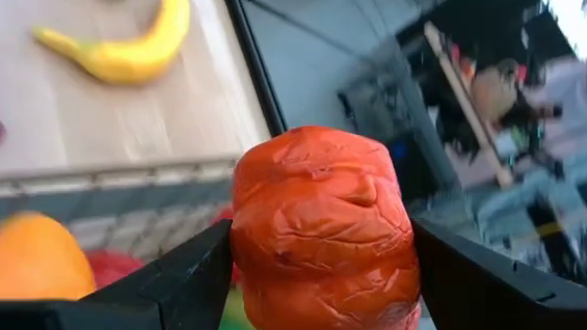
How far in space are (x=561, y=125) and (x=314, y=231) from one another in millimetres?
3070

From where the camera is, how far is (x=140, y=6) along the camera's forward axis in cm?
37.5

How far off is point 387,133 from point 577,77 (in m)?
1.406

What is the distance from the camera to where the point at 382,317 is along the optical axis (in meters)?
0.085

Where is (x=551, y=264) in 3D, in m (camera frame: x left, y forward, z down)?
(-1.733, 2.246, 0.668)

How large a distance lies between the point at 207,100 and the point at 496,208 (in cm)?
278.2

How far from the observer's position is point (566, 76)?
8.331 ft

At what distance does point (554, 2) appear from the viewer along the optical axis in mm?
2962

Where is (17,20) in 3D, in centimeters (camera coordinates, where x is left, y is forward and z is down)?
(22.4, 26.8, -11.7)

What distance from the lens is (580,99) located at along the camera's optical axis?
247.5cm

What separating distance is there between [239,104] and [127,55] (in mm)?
160

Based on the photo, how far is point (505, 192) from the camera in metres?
2.503

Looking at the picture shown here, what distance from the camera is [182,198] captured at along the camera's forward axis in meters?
0.316

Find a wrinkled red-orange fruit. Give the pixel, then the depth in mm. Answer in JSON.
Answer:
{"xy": [322, 235], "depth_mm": 82}

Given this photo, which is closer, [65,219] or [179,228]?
[65,219]

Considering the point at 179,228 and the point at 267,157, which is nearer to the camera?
the point at 267,157

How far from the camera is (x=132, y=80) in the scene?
12.34 inches

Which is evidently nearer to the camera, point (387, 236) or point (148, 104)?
point (387, 236)
